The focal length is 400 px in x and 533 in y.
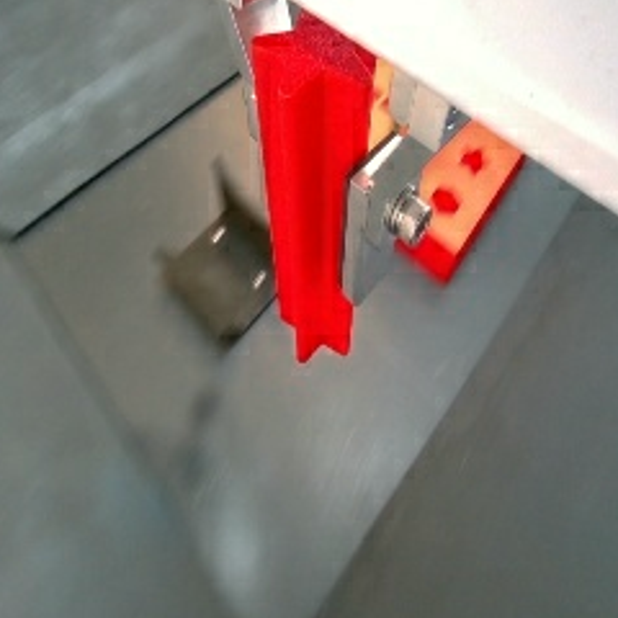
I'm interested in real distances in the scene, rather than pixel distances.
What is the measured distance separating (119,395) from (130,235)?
0.170 m

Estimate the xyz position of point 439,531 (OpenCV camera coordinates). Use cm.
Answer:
(10.5, 13.5, 32.2)

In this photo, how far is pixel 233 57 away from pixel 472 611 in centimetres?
63.8

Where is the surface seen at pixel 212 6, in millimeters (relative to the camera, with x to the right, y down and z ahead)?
(-152, -357, 628)

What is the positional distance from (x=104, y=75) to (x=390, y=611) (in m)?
0.599

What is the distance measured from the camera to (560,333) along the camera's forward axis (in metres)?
0.394

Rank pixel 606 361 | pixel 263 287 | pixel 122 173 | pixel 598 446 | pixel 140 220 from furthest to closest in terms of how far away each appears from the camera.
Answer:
pixel 122 173, pixel 140 220, pixel 263 287, pixel 606 361, pixel 598 446

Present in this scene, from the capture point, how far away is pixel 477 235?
51.1 cm

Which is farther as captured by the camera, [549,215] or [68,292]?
[549,215]

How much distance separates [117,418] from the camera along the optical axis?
0.417m

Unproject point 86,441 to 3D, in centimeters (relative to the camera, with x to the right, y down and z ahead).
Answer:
(-20.8, 9.3, 37.0)

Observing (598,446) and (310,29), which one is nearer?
(310,29)

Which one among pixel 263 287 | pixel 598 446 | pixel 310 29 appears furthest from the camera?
pixel 263 287

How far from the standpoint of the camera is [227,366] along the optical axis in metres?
0.443

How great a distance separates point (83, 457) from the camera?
35.7 centimetres

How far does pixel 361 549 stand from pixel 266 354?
181 mm

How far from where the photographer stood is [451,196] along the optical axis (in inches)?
19.19

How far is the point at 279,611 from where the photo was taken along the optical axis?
34.7 centimetres

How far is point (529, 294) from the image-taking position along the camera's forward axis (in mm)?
469

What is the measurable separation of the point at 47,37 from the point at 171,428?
42.7cm

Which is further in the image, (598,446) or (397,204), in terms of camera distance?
(598,446)

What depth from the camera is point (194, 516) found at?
378 millimetres

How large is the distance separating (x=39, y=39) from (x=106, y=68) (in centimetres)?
7.9
